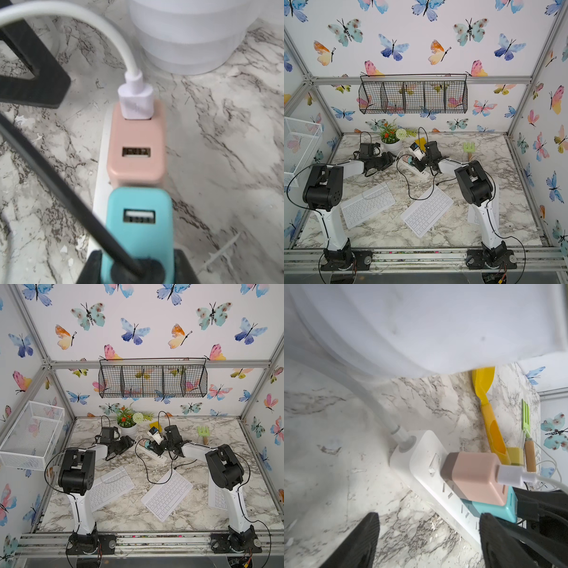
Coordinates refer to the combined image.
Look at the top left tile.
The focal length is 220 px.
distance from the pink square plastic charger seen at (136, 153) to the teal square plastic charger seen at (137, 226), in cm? Around 3.0 centimeters
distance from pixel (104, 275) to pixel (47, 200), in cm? Around 10.8 centimeters
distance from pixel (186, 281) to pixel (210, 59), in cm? Around 15.8 centimeters
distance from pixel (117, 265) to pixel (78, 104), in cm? Around 15.9 centimeters
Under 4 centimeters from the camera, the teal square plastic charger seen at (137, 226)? Nope
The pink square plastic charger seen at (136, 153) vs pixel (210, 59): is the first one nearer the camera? Yep
